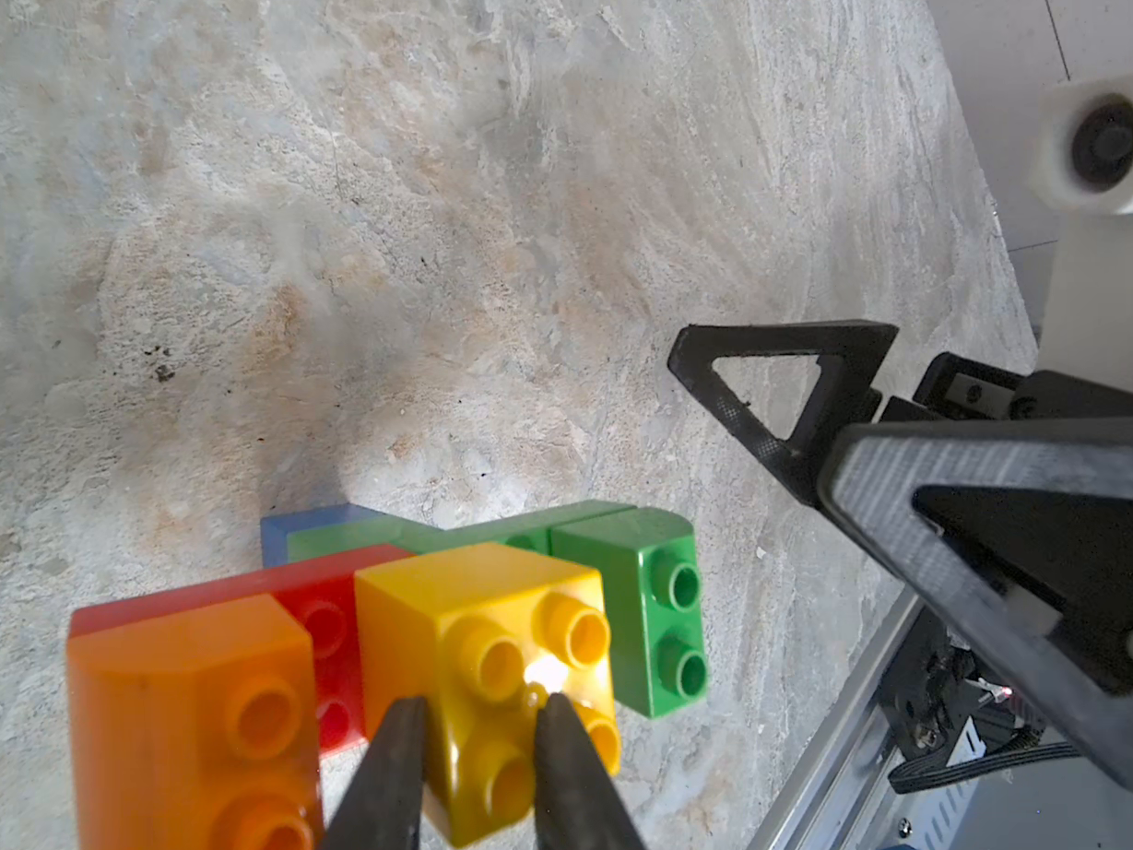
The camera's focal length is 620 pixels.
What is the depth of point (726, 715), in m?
0.305
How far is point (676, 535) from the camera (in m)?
0.127
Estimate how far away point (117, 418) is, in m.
0.185
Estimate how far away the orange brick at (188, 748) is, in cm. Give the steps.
Actual size ≈ 3.1 cm
Opposite edges: (72, 757), (317, 740)
Apparent size = √((317 − 72)² + (757 − 740)²) = 246 px
Distance = focal length × actual size ÷ apparent size = 620 × 3.1 ÷ 246 = 7.8 cm
